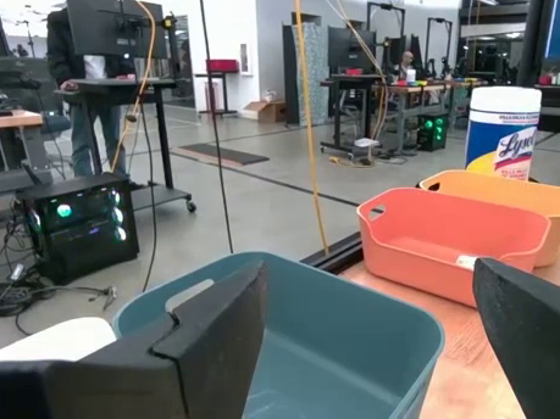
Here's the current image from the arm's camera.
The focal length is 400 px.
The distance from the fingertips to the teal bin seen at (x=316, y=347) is 256mm.
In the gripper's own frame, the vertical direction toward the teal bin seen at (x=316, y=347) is down.
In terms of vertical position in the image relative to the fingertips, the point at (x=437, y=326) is further down.
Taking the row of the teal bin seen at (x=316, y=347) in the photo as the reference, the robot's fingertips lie above it.
